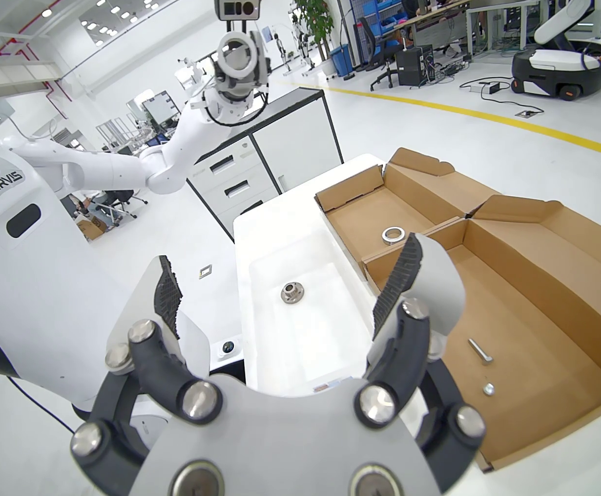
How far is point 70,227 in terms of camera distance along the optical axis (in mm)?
368

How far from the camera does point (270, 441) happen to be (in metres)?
0.052

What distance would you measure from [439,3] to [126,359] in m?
4.529

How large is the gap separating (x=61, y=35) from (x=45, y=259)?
7515mm

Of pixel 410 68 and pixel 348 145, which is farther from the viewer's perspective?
pixel 410 68

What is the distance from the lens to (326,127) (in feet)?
3.567

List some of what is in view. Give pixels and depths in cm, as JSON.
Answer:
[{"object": "dark cabinet", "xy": [284, 134], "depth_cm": 105.2}]

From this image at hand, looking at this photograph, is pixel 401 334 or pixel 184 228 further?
pixel 184 228

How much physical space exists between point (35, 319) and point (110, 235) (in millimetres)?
4304

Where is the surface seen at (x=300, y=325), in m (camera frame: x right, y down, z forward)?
(-0.006, 0.161, 0.490)

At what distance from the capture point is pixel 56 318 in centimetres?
31.6

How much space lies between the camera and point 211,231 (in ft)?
7.852

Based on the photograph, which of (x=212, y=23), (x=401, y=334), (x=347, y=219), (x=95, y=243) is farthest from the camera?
(x=212, y=23)

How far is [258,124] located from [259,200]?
1.177ft

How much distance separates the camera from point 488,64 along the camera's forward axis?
106.57 inches

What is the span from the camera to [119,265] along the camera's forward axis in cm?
269.4

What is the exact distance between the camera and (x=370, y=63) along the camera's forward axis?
3.834 m

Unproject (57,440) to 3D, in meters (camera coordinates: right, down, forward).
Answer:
(-1.559, 1.245, 1.325)
